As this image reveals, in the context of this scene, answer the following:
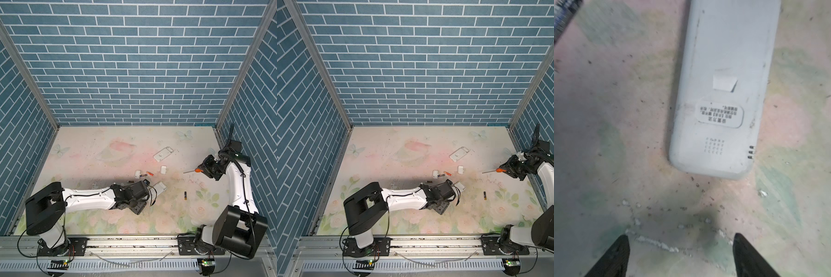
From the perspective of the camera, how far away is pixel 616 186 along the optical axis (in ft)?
0.350

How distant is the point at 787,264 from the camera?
0.373 ft

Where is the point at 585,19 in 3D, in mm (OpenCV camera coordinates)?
(-77, -79, 111)

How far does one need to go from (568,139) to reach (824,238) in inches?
7.82

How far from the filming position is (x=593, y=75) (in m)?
0.110

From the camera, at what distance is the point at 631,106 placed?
111 millimetres

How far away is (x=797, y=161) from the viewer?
11.7cm

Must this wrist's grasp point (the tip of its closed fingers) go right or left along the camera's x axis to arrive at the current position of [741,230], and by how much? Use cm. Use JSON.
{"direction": "right", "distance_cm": 4.4}

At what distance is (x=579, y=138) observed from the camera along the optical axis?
4.21 inches

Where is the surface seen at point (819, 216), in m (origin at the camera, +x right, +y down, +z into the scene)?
(0.091, 0.053, 0.117)

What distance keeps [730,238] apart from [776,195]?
44 millimetres

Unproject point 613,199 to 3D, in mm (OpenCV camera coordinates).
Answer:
(-59, 42, 106)

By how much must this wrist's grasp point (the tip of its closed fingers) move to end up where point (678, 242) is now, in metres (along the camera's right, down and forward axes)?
(-0.002, 0.013, 0.019)

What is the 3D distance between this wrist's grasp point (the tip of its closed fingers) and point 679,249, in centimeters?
2.6

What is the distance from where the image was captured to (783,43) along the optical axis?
0.120 meters

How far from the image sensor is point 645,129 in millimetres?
111

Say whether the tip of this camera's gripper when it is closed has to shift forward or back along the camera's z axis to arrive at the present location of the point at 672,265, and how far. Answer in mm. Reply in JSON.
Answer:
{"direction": "forward", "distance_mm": 18}

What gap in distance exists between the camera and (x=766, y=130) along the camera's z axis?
117 millimetres

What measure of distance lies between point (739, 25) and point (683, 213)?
122 mm

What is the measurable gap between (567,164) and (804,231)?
180 millimetres

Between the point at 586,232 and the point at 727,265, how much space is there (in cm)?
10.7

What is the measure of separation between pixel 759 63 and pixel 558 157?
15.0 centimetres
